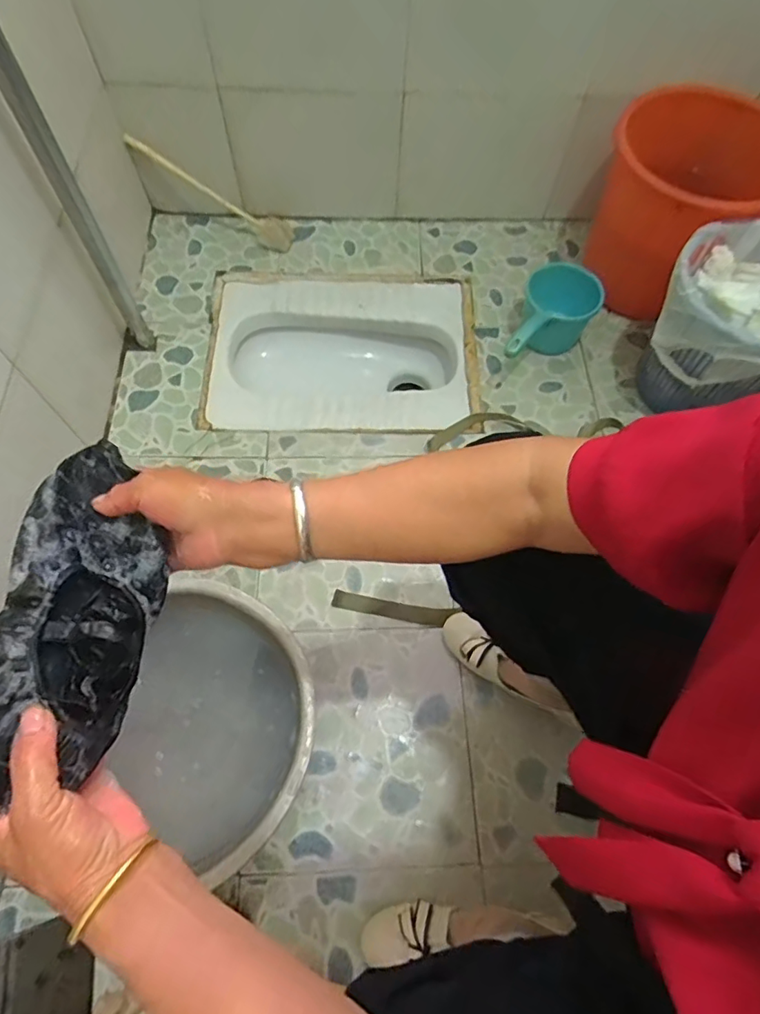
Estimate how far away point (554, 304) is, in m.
0.902
